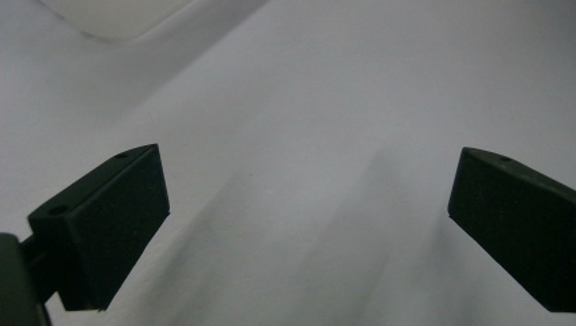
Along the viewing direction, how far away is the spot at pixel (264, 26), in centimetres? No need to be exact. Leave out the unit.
17

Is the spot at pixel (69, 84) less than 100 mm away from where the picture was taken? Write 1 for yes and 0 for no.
0

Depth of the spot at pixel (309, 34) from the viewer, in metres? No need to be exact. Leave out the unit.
0.17

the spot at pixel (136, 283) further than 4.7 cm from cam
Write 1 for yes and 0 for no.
1

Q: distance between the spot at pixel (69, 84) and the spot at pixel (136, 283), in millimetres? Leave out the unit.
108

